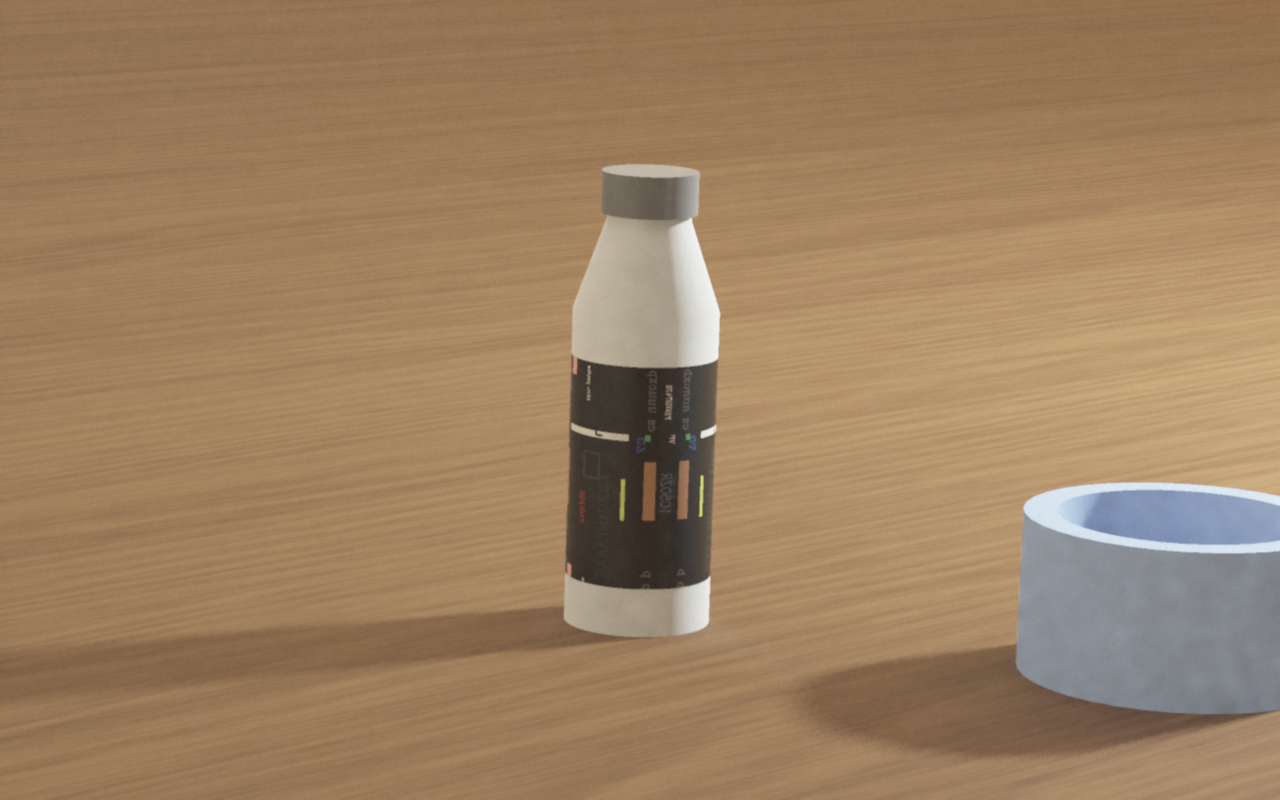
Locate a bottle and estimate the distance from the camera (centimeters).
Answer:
(642, 414), 116.6 centimeters

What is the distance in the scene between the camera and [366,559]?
126.9cm

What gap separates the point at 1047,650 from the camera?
3.717 feet

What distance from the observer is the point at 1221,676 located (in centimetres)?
111.0

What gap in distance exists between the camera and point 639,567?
1.175 meters

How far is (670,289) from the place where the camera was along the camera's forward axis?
3.817 feet

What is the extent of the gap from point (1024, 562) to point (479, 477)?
0.309m

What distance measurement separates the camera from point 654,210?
1.162 metres

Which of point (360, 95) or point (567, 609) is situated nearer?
point (567, 609)

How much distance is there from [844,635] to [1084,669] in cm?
9.5

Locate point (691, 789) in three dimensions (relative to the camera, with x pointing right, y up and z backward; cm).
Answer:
(1.4, -10.4, -102.0)

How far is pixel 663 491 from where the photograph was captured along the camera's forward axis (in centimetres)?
117.1

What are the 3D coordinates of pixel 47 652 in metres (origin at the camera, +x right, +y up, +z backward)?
(-0.176, -0.075, -1.138)

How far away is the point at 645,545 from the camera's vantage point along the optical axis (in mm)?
1173

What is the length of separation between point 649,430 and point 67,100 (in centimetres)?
143.3

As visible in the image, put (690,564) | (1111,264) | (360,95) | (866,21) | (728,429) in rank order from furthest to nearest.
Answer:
(866,21), (360,95), (1111,264), (728,429), (690,564)

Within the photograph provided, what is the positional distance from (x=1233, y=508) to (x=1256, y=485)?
255 mm

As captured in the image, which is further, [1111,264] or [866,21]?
[866,21]
